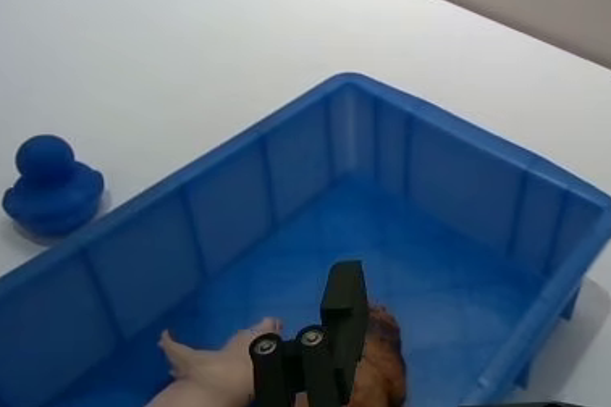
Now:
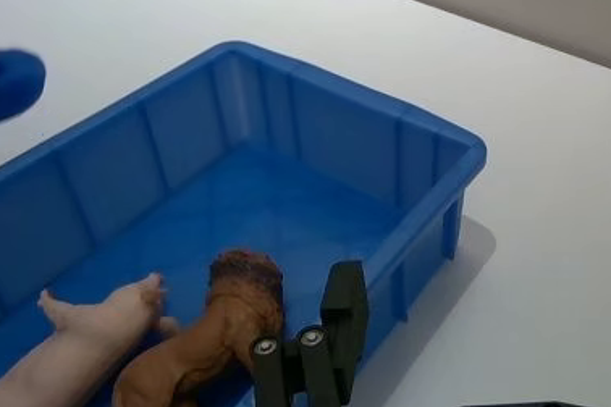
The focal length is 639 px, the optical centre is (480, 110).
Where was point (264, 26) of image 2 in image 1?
[362, 47]
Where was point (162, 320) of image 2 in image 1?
hidden
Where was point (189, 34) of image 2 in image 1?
[288, 51]
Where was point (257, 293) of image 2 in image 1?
[382, 353]
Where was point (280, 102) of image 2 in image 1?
[394, 138]
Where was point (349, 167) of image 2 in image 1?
[461, 211]
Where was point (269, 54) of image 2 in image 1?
[387, 88]
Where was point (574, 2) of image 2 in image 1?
out of view
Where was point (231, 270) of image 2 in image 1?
hidden
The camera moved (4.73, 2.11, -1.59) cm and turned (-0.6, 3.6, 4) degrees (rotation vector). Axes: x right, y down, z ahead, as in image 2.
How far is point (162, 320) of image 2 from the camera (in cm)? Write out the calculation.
Match in image 1: hidden, so can't triangulate
Depth: about 28.8 cm
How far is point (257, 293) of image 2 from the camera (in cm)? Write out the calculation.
Match in image 1: (382, 353)
Lens distortion: small
Corrected for the turn = (382, 353) rotated by (0.6, -3.6, -4) degrees = (358, 356)
Disparity in x = 358 - 257 = 101 px
Pixels from centre = 358 - 480 = -122 px
Depth = (focal length * move right - pixels from centre * move ahead) / disparity = (639 * 4.73 - (-122) * (-1.59)) / 101 = (3022.47 - 193.98) / 101 = 2828.49 / 101 = 28.0 cm
